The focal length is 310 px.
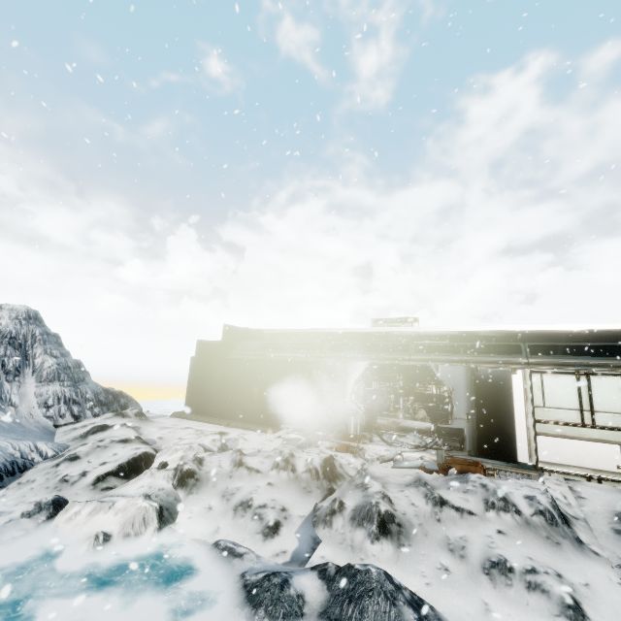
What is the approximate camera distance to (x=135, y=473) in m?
8.31

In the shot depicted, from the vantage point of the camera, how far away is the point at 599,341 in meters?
10.4

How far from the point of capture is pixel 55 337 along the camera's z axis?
15000 mm

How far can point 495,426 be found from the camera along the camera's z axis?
31.3 ft

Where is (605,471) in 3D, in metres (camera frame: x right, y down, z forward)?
(7.75, 4.21, 8.14)

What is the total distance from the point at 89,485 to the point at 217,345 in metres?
9.10

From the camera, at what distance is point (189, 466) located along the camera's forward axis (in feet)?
26.1

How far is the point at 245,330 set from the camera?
61.1 ft

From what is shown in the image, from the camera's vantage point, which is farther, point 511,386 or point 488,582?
point 511,386

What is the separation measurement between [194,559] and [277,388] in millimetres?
7531

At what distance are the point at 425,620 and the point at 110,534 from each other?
5742 mm

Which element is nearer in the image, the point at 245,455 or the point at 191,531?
the point at 191,531

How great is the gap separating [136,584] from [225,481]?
2.67m

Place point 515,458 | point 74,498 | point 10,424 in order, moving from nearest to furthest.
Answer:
point 74,498
point 515,458
point 10,424

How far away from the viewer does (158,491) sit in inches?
290

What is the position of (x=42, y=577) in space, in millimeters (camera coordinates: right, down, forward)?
(-4550, 4533, 5266)

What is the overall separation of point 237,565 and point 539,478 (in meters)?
7.77

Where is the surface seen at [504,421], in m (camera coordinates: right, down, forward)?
(5.91, 3.39, 9.48)

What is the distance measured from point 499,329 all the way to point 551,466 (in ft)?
17.7

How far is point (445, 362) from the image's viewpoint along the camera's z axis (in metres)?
10.8

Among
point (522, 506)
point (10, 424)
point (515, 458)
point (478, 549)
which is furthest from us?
point (10, 424)

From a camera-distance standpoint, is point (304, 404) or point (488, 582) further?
point (304, 404)

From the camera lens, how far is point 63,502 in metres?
7.07
